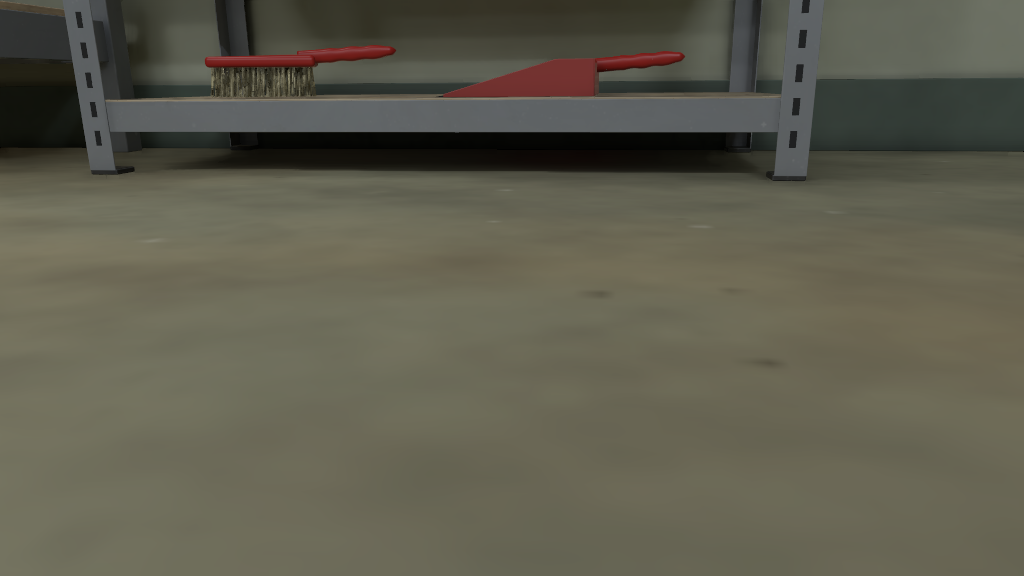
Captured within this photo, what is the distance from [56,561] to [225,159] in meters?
1.113

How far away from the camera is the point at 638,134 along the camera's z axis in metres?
1.299

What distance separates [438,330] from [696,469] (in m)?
0.164

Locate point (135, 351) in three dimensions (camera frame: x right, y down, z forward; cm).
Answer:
(-17.2, 2.9, 33.2)

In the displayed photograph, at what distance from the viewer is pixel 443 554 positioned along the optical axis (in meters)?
0.187

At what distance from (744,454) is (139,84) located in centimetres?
149.6

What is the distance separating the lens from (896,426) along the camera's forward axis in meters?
0.254

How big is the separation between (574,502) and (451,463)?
1.72 inches

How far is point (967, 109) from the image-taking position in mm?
1215

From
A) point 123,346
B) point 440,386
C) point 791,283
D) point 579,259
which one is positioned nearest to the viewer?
point 440,386

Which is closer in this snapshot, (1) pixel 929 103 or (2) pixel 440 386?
(2) pixel 440 386

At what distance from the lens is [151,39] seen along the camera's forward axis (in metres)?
1.388

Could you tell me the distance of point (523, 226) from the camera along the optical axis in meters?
0.615

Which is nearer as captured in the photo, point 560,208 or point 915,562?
point 915,562

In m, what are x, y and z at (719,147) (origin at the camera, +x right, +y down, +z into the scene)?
(0.368, -0.249, 1.286)

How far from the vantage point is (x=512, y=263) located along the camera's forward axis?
48.9 cm

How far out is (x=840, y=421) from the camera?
0.258 meters

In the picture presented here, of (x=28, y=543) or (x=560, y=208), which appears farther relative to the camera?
(x=560, y=208)

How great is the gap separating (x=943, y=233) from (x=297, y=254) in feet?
1.634

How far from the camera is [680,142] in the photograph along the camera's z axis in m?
1.293

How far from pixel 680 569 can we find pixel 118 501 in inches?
6.30

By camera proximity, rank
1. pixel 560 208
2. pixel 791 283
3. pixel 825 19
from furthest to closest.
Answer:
1. pixel 825 19
2. pixel 560 208
3. pixel 791 283

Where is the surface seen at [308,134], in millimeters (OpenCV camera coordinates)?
(-388, -293, 1383)
